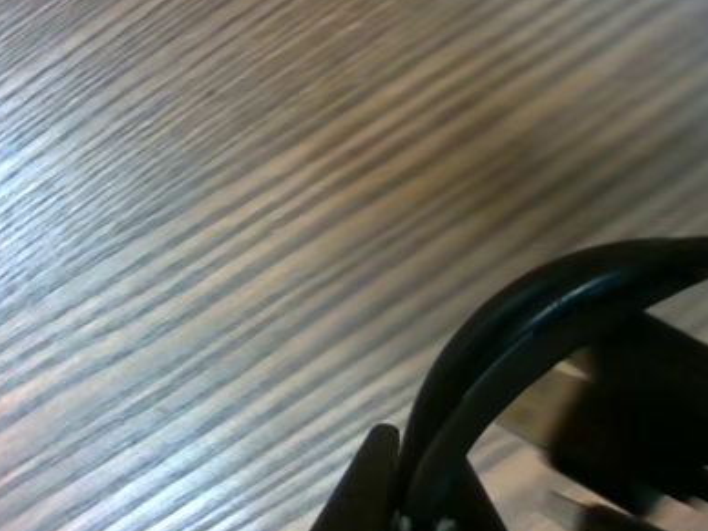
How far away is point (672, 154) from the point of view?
157 mm

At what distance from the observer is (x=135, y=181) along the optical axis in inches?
5.69

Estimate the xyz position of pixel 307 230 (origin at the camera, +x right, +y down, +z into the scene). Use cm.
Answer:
(-1.1, -0.9, 15.3)

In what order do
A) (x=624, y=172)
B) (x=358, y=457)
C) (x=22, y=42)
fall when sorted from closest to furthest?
(x=358, y=457) → (x=22, y=42) → (x=624, y=172)

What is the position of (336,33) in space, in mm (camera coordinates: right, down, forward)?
(-4, -54, 138)

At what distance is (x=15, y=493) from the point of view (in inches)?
6.62

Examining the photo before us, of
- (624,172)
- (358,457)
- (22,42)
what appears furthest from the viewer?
(624,172)

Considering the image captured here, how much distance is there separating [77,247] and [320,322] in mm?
62

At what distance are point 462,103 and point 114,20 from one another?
0.267 ft

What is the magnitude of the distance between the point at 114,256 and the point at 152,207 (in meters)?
0.016

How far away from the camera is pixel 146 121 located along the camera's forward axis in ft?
0.460

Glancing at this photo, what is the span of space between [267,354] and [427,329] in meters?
0.044

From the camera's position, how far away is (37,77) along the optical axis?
0.135m

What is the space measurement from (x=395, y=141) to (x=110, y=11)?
6.9cm

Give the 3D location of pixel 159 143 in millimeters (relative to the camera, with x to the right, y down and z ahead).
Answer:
(-45, -29, 142)

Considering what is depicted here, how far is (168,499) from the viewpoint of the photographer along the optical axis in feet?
0.572

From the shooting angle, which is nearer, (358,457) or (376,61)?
(358,457)

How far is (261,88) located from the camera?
140 mm

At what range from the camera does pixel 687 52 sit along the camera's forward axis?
148 mm

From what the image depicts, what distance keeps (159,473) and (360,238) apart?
0.086 m

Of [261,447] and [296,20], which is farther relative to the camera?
[261,447]

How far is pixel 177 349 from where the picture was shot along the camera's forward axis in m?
0.160

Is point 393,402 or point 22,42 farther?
point 393,402
